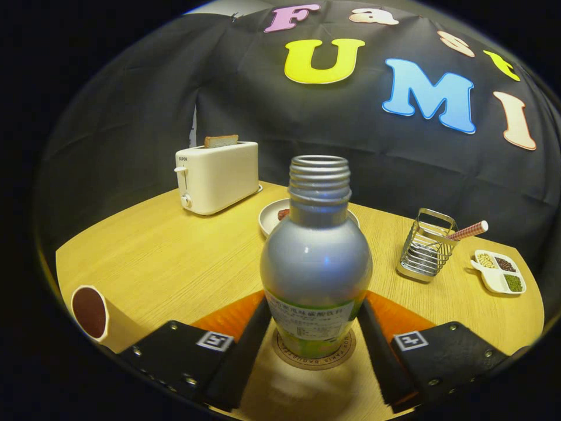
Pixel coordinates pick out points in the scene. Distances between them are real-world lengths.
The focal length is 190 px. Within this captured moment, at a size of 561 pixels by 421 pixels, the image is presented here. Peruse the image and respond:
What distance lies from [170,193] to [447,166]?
3.204 feet

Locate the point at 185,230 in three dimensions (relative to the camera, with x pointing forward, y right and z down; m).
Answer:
(0.408, -0.224, 0.050)

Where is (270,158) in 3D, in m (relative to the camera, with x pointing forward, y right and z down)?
(0.739, -0.046, -0.235)

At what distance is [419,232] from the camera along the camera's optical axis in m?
0.199

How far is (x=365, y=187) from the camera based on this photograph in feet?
1.828

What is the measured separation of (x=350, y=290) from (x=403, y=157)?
0.548 m

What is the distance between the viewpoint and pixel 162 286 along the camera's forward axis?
24.3cm

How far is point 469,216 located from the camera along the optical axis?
14.42 inches

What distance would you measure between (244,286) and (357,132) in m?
0.563

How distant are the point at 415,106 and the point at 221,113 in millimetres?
829

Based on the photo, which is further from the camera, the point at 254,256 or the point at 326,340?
the point at 254,256

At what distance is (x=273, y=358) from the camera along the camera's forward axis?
13.9 cm

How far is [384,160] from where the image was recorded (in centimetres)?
49.6

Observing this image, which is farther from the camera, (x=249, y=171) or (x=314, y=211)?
(x=249, y=171)

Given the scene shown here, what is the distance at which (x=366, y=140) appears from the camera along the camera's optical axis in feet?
1.675

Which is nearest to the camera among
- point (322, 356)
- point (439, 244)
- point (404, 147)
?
point (322, 356)

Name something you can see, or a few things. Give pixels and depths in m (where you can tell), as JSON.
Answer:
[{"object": "wooden table", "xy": [172, 257], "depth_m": 0.316}, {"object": "round cork coaster", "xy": [290, 355], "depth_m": 0.128}, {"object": "silver bottle", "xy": [315, 257], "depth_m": 0.077}, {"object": "white plate", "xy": [272, 216], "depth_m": 0.427}, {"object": "wire rack", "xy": [425, 246]}, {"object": "white toaster", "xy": [217, 176], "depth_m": 0.451}]

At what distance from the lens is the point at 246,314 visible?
0.102 meters
